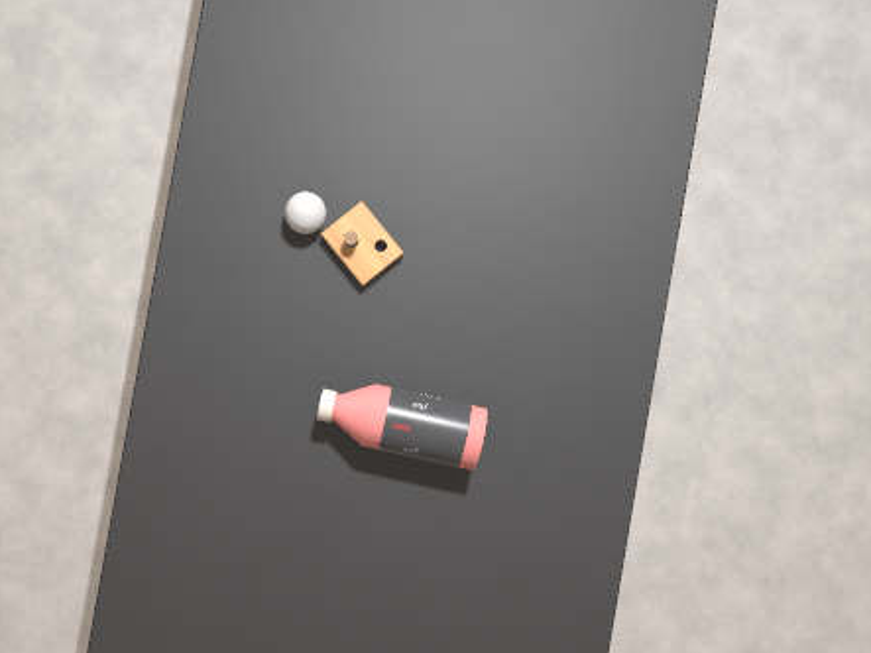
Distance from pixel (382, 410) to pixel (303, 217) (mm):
197
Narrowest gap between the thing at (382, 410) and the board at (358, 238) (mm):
97
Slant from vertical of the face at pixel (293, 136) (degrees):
90
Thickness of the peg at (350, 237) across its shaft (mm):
14
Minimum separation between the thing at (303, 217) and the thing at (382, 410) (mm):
151
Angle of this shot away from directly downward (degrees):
6
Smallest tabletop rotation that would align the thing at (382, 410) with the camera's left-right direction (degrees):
12
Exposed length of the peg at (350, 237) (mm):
20
